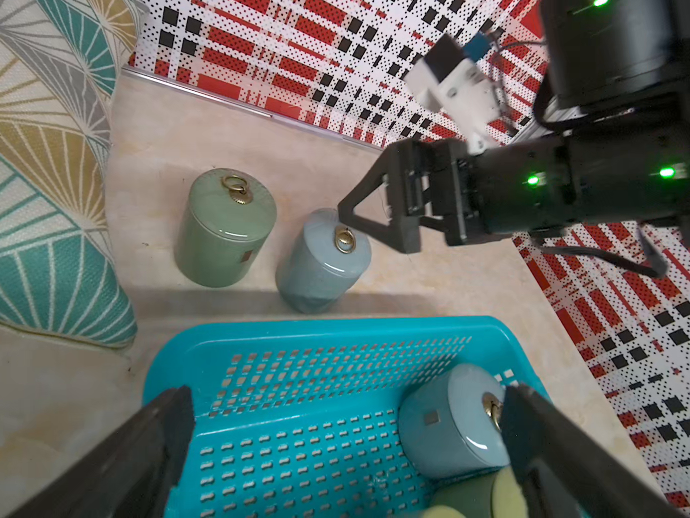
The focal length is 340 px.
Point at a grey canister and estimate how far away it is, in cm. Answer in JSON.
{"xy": [328, 260], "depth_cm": 32.9}
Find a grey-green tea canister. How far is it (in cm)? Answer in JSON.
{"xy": [232, 208], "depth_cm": 30.2}
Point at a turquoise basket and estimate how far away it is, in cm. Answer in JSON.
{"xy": [302, 387], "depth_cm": 28.8}
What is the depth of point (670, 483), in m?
0.558
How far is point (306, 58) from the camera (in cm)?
57.9
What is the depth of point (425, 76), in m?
0.262
